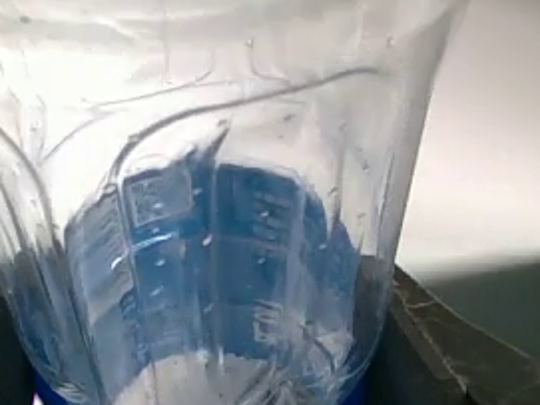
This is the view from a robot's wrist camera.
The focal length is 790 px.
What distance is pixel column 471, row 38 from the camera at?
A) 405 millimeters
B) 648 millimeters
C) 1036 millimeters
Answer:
B
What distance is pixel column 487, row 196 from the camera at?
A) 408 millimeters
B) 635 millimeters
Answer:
B
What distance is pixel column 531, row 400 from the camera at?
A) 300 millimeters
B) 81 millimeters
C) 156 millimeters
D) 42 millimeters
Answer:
B
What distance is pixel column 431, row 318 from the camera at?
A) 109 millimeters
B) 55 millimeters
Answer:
A
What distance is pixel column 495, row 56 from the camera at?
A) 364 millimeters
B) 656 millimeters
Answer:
B
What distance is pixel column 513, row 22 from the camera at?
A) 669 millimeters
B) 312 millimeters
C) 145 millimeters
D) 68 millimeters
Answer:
A
